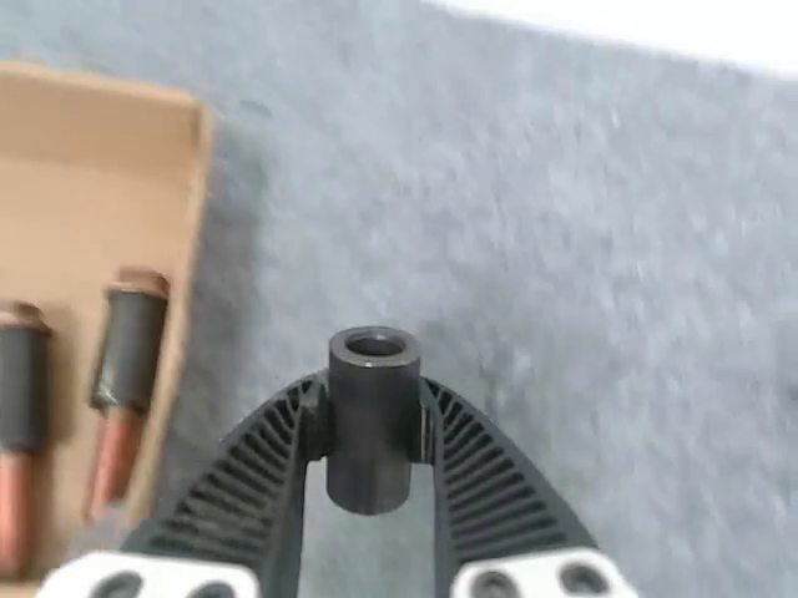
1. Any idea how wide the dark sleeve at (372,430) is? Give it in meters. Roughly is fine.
0.02 m.
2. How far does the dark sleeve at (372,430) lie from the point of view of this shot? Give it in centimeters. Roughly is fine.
11 cm.
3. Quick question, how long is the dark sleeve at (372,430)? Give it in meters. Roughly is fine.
0.04 m.
